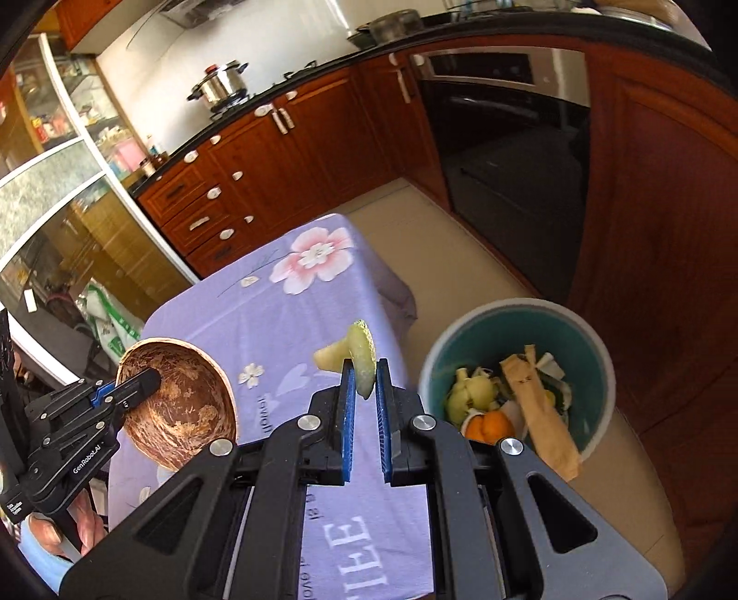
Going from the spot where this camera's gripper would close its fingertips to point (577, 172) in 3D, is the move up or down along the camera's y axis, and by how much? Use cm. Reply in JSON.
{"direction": "up", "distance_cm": 24.0}

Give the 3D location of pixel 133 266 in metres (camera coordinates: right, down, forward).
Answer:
(-1.026, -0.135, 0.946)

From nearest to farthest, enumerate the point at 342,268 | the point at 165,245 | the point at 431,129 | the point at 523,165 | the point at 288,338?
the point at 288,338
the point at 342,268
the point at 523,165
the point at 431,129
the point at 165,245

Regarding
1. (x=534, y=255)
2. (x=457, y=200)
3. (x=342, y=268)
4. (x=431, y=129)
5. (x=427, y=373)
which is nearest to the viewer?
(x=427, y=373)

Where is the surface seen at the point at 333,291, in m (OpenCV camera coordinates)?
(-0.043, -0.007, 0.385)

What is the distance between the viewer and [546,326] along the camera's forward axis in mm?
315

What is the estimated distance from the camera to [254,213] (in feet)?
4.279

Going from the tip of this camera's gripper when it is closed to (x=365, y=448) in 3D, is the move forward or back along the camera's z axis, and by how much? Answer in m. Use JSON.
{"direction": "forward", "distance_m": 0.103}

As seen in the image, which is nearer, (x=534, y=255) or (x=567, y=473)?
(x=567, y=473)

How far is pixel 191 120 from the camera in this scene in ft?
4.085

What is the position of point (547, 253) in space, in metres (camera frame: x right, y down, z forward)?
(0.423, -0.100, 0.555)

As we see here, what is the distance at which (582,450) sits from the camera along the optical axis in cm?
18.9

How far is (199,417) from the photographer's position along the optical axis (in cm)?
17.6

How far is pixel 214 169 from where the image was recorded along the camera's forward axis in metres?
1.088

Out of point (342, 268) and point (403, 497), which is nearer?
point (403, 497)

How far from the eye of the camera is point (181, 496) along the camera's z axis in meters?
0.043

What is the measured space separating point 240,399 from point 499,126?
0.674 metres

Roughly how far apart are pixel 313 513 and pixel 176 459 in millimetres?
131

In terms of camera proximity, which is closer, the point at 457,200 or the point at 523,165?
the point at 523,165

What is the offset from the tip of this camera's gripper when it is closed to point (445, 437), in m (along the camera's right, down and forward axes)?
(0.021, 0.001, -0.062)

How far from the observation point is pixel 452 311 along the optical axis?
86.3 centimetres

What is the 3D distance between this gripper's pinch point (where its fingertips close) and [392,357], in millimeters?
177

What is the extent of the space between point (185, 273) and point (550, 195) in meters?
1.597

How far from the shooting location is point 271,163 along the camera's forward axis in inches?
45.97

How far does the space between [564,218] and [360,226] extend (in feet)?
3.326

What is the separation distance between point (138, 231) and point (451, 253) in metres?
1.439

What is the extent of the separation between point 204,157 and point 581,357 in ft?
4.762
